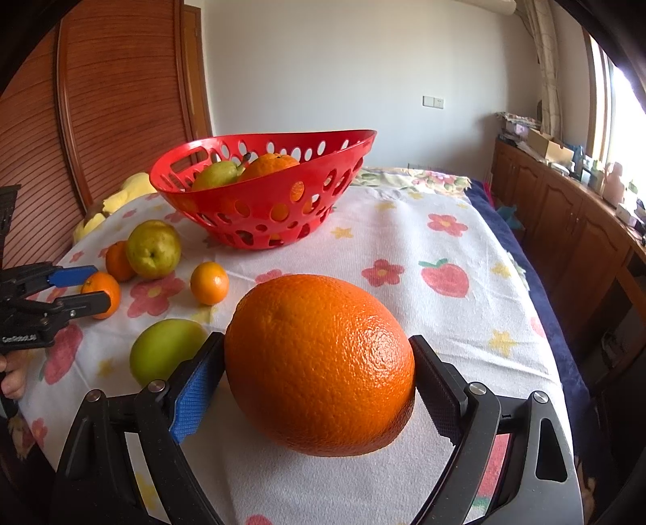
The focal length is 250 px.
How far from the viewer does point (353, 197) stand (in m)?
0.337

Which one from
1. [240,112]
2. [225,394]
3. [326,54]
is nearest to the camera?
[225,394]

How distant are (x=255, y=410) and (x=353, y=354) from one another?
0.132 ft

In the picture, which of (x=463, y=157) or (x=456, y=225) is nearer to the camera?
(x=456, y=225)

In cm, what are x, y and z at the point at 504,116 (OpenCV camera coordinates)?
(139.9, -111.7, 119.1)

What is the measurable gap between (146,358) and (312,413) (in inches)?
3.68

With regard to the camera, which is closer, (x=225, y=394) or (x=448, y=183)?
(x=225, y=394)

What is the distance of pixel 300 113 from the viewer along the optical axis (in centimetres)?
176.9

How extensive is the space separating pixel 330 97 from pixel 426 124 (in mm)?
787

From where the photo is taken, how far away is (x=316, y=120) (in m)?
1.790

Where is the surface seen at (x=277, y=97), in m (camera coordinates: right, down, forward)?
(-0.323, -1.409, 1.700)

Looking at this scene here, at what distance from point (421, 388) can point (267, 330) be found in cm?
6.7

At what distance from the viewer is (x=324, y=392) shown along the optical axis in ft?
0.228

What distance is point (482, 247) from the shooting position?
0.765ft

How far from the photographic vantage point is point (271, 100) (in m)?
1.724

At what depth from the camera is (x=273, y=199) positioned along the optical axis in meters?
0.171

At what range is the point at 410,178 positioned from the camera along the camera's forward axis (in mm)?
1131

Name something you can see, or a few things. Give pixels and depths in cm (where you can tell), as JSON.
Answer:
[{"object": "big pear", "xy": [153, 248], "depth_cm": 18.6}, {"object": "small tangerine", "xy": [209, 283], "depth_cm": 17.6}, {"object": "wooden wardrobe", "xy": [113, 101]}, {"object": "red perforated basket", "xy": [259, 210], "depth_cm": 17.7}, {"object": "green fruit", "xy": [165, 349], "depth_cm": 10.5}]
